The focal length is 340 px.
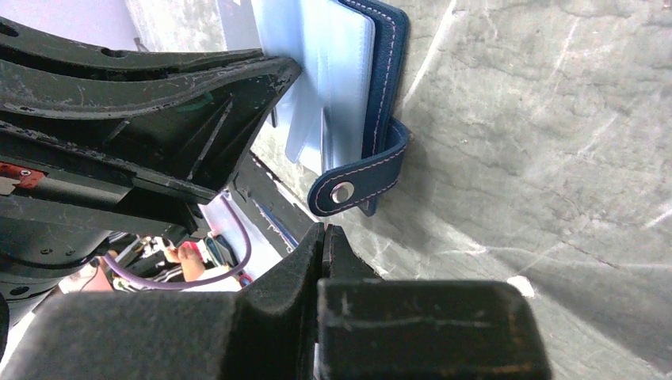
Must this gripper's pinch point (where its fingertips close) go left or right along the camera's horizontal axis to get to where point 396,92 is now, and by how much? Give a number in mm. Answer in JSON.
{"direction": "right", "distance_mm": 27}

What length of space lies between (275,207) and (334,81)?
20.2cm

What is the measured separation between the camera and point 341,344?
1.22 inches

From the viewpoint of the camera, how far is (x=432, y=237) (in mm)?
156

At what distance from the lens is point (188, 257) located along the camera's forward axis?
1266mm

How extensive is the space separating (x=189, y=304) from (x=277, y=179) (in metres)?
0.27

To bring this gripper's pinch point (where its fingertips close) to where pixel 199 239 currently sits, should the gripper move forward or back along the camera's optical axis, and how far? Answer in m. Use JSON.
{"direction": "forward", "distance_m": 0.022}

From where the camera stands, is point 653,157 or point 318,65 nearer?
point 653,157

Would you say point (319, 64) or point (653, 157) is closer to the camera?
point (653, 157)

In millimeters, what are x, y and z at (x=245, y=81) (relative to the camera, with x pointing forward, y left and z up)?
(161, 45, 50)

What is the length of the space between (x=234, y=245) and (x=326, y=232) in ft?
1.90

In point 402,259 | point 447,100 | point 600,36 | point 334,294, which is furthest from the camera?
point 402,259

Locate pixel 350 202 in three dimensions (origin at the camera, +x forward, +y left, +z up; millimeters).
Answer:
(130, -3, -5)

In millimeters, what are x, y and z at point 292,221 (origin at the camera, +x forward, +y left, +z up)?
(309, 45, -29)

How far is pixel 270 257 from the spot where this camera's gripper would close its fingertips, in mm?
312

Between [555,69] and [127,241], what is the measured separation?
1514 mm

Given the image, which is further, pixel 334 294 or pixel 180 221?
pixel 180 221

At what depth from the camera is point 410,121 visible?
0.14 metres

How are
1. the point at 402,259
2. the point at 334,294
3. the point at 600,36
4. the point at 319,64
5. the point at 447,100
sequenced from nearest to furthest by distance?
the point at 334,294 → the point at 600,36 → the point at 447,100 → the point at 319,64 → the point at 402,259

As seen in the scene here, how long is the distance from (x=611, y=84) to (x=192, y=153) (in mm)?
158

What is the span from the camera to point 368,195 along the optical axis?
133 mm

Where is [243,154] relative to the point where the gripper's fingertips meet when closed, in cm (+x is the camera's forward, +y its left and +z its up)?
(3.3, 4.6, 3.6)

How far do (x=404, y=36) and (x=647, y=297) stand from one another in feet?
0.34

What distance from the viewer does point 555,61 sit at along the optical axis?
85mm

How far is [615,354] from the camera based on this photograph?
10.6cm

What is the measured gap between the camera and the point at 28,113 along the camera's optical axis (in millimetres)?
101

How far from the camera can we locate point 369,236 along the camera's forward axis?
0.20 meters
